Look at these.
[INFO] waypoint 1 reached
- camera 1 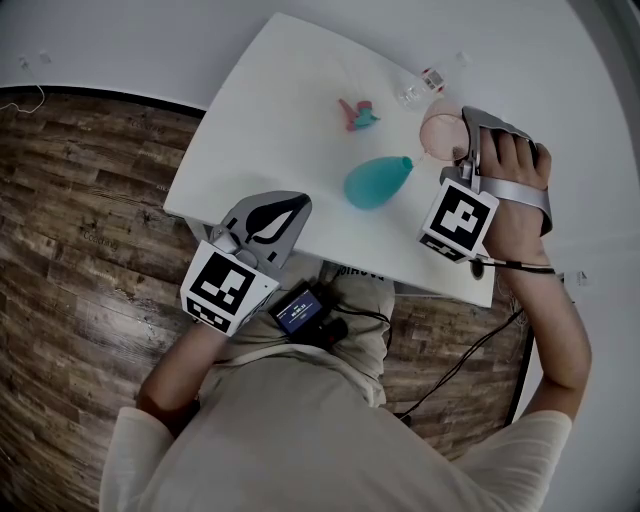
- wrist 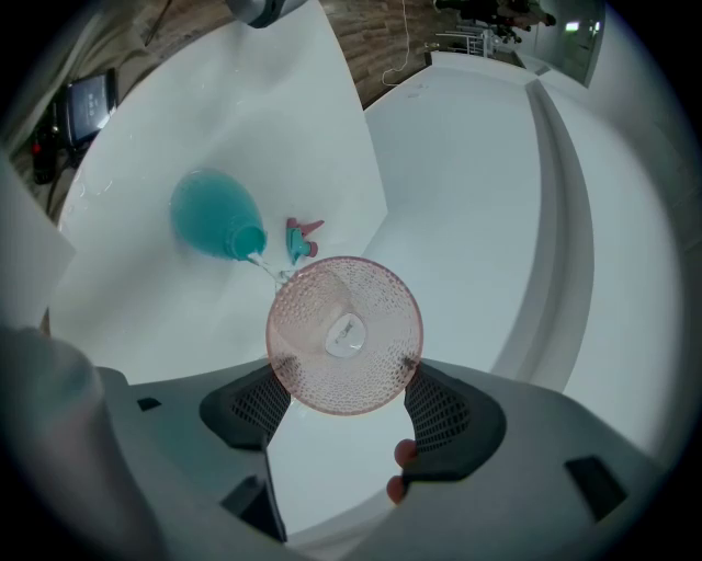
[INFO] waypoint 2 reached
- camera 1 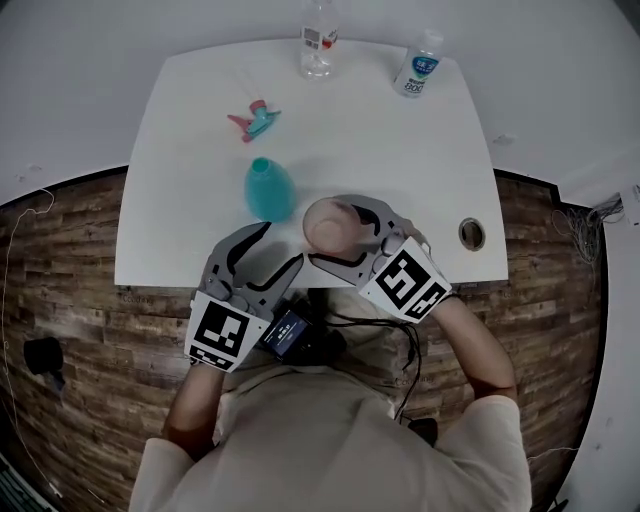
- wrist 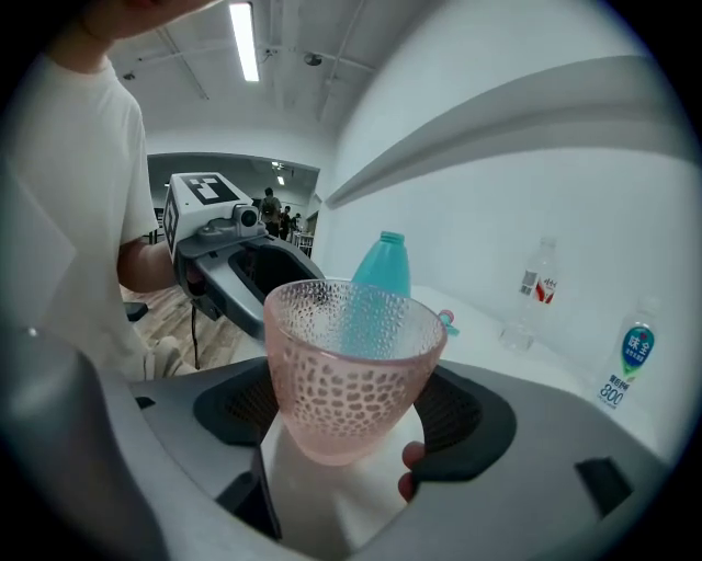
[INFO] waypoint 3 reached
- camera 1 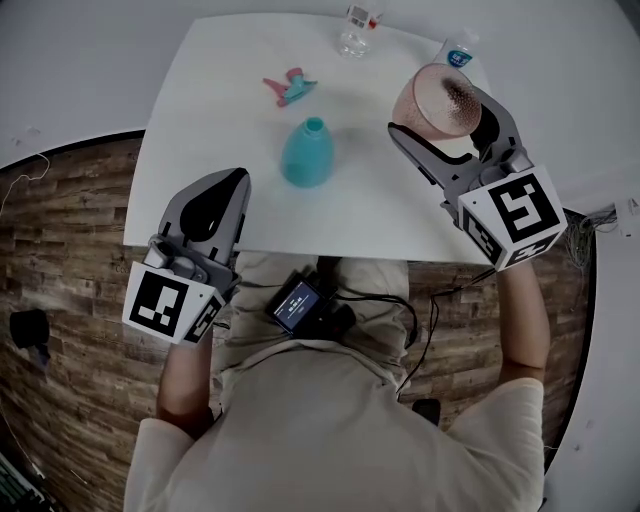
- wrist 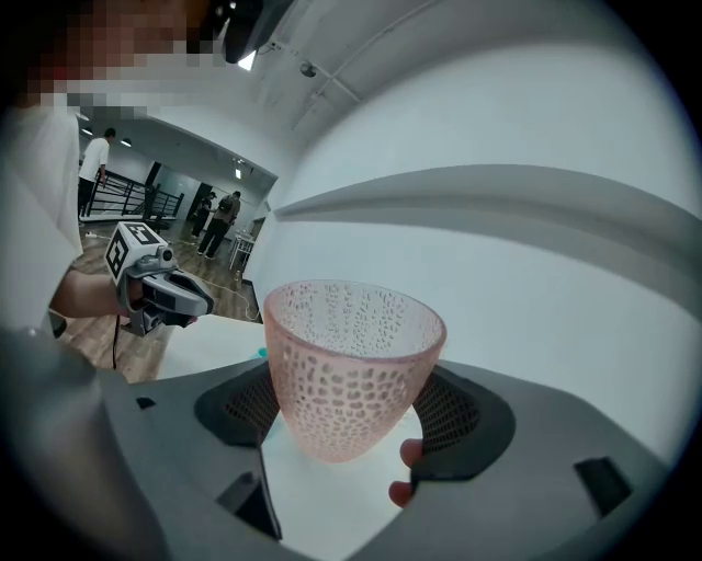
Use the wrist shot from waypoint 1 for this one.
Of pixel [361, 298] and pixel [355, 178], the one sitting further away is pixel [355, 178].
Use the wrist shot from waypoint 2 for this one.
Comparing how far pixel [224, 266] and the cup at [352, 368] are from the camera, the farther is pixel [224, 266].
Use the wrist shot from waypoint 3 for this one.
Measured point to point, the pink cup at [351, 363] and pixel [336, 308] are 0.06 m apart.
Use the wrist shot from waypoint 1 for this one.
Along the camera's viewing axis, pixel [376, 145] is 0.75 m out.
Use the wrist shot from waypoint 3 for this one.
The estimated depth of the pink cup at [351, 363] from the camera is 0.04 m.
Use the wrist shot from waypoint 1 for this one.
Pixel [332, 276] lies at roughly 0.10 m from the camera.
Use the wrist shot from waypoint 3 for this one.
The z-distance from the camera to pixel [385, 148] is 0.74 m.
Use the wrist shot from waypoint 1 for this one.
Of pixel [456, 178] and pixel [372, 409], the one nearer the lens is pixel [372, 409].
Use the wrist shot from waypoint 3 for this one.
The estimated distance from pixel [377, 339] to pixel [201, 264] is 3.49 m.
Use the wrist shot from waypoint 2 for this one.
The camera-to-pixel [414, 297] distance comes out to 0.46 m.
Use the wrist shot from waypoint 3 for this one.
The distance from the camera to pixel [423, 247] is 0.61 m.
